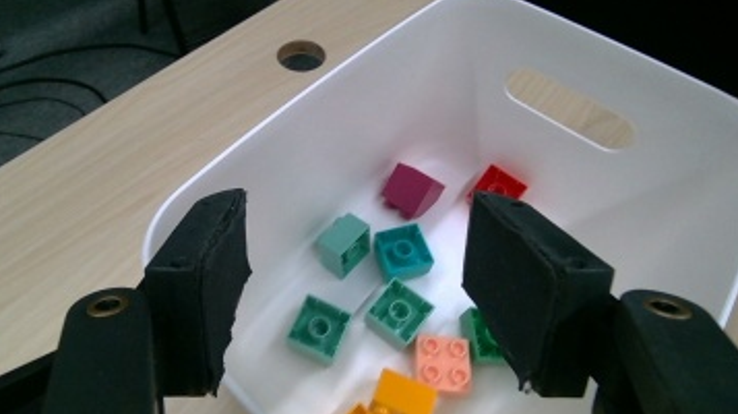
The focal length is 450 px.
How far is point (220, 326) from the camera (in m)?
0.08
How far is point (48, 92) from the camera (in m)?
1.31
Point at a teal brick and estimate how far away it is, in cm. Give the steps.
Position in the image: (402, 311)
Opposite edges: (382, 337), (415, 292)
Size in the image = sqrt((415 - 382)^2 + (337 - 292)^2) = 56 px
Physical size: about 3.5 cm
Distance = focal length * physical size / size in the image = 450 * 3.5 / 56 = 28.1 cm
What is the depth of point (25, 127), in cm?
123.6
